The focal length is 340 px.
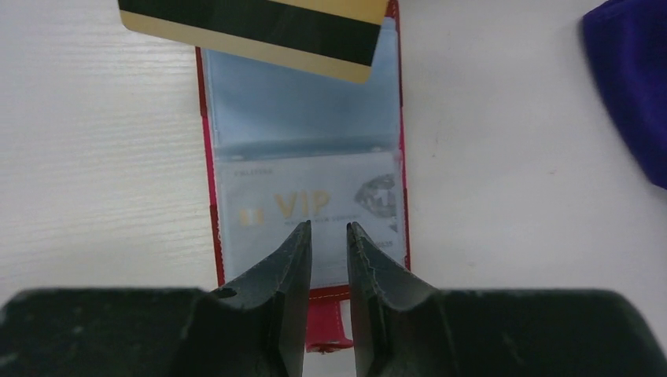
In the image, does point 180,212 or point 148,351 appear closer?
point 148,351

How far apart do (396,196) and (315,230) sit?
0.046 m

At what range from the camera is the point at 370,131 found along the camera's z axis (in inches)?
6.84

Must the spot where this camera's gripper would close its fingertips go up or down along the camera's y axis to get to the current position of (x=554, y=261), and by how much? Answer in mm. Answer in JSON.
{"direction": "down", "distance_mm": 28}

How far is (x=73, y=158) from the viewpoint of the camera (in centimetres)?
15.9

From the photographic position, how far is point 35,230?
158 millimetres

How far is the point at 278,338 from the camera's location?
6.1cm

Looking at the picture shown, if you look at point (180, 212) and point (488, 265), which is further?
point (488, 265)

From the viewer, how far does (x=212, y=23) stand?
0.358 ft

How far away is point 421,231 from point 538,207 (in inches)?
3.01

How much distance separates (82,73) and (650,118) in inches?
12.25

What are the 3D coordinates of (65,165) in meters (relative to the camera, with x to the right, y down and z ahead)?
(-0.126, -0.012, 0.159)

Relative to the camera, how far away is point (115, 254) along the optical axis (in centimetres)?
16.5

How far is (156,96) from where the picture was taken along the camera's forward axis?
0.164 m

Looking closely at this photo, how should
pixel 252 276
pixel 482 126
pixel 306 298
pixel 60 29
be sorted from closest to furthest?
pixel 252 276, pixel 306 298, pixel 60 29, pixel 482 126

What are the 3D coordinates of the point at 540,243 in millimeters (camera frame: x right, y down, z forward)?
(128, 33, 206)

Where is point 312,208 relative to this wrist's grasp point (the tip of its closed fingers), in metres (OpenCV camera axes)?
(-0.008, -0.007, 0.021)

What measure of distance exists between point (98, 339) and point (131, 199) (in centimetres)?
15.4

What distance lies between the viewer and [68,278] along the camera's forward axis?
162mm

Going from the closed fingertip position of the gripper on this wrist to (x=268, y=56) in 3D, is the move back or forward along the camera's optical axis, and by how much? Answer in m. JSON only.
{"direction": "back", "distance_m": 0.038}

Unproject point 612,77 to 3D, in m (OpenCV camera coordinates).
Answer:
(0.167, -0.067, 0.200)

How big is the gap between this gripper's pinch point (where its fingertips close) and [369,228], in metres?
0.034

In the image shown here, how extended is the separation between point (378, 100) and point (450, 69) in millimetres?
50

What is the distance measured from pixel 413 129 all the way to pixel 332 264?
85 mm

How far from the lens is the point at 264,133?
164mm

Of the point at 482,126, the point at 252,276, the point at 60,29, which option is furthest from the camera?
the point at 482,126

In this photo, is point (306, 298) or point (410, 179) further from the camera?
point (410, 179)
